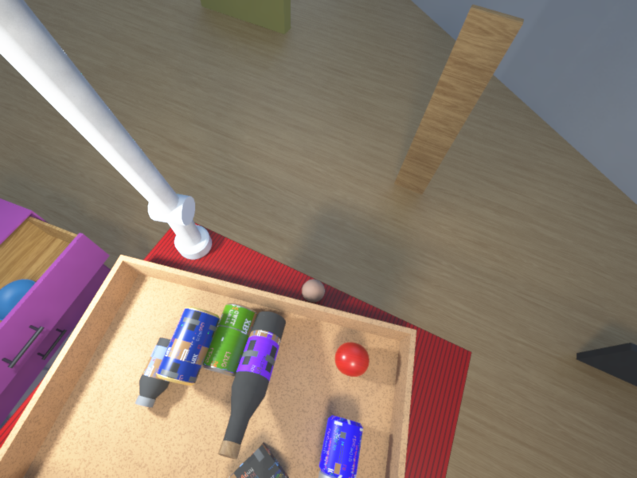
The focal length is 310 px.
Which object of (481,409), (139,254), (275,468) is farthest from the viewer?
(139,254)

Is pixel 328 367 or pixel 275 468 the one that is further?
pixel 328 367

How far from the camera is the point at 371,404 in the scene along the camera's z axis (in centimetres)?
58.4

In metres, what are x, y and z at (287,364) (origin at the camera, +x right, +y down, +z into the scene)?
(-0.062, 0.247, 0.608)

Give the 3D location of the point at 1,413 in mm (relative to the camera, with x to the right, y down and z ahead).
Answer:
(-1059, 585, 1032)

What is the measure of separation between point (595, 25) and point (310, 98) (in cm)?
191.1

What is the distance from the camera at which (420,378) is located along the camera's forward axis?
614 mm

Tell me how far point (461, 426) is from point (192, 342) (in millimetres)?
1408

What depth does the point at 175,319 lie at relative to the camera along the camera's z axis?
2.088 ft

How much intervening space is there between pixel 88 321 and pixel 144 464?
26.4cm

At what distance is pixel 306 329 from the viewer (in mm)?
643

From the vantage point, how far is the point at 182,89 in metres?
2.38

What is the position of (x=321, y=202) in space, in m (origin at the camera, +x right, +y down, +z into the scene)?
(0.018, -0.229, 1.951)

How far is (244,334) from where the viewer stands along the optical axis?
58.0 cm

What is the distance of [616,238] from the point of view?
196.1cm

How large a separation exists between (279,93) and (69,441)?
241.5cm

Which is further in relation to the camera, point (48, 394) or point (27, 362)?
point (27, 362)

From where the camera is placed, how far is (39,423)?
0.51m

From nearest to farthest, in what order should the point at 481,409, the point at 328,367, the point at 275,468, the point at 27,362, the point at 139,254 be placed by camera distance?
the point at 275,468 → the point at 328,367 → the point at 27,362 → the point at 481,409 → the point at 139,254

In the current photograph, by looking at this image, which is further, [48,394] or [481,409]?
[481,409]

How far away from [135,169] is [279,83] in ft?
7.73

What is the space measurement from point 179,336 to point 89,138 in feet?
1.08

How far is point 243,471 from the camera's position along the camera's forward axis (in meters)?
0.50
